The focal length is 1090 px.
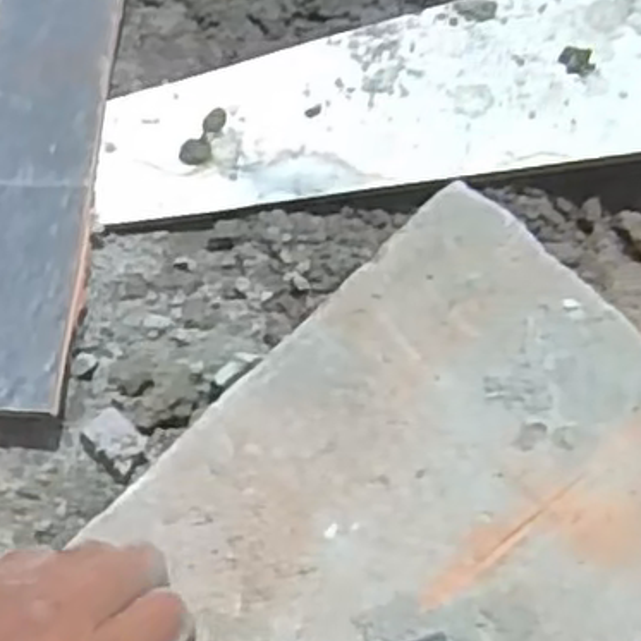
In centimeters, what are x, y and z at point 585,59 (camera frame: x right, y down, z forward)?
(14.6, -14.5, 60.8)

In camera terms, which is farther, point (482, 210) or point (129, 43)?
point (129, 43)

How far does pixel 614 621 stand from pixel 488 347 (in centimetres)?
12.5

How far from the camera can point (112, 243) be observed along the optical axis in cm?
58.4

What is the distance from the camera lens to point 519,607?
455mm

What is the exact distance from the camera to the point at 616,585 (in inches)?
18.12

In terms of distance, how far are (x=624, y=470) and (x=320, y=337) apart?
142mm

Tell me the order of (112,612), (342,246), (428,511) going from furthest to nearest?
(342,246)
(428,511)
(112,612)

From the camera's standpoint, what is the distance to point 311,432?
1.569 feet

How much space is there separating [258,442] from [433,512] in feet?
0.262

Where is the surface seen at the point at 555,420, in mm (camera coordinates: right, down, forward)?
(103, 43, 488)

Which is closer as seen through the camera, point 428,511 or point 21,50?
point 428,511

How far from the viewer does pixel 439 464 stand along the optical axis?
475mm

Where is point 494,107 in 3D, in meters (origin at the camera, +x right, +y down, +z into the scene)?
(0.095, -0.118, 0.604)

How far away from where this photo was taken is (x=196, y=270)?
0.579 m

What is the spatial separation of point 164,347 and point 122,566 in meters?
0.174

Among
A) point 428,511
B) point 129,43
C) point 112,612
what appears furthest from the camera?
point 129,43

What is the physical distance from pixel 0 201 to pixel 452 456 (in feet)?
0.906

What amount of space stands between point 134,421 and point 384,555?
0.499 ft

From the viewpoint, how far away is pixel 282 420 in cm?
47.8

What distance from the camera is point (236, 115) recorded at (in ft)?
1.973

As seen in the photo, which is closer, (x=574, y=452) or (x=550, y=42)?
(x=574, y=452)

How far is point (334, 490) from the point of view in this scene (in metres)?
0.469
